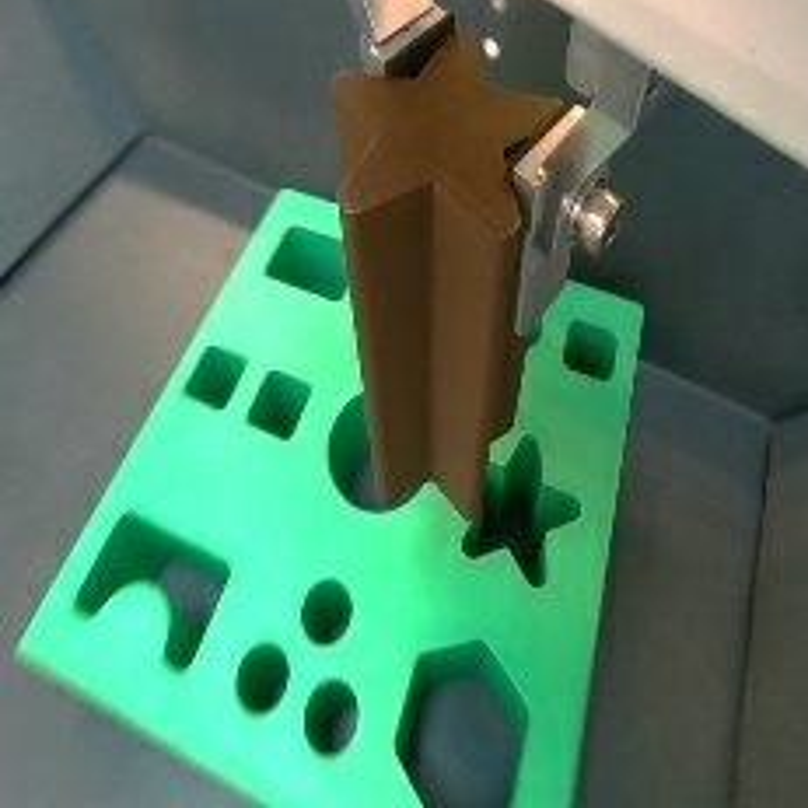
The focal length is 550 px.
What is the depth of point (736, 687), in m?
0.26
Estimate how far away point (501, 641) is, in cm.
22.4
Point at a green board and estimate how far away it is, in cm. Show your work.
Location: (229, 599)
Endpoints: (130, 448), (598, 602)
Size in the image = sqrt((598 - 130)**2 + (602 - 448)**2) = 493 px
True size ~ 22.7 cm
Depth = focal length * true size / size in the image = 550 * 22.7 / 493 = 25.3 cm
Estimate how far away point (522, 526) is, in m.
0.29
